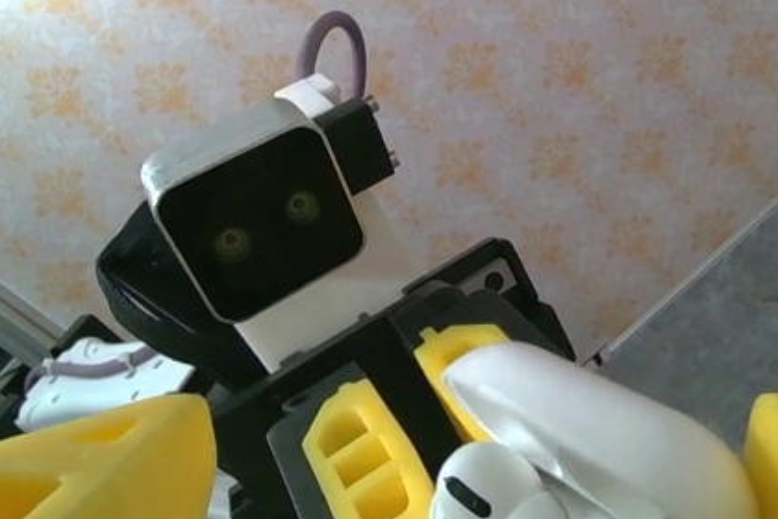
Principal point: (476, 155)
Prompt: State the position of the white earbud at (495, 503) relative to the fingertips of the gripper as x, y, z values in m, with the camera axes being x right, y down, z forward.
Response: (0.003, 0.019, 0.018)

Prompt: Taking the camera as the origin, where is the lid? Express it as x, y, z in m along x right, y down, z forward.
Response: (0.020, 0.038, 0.093)

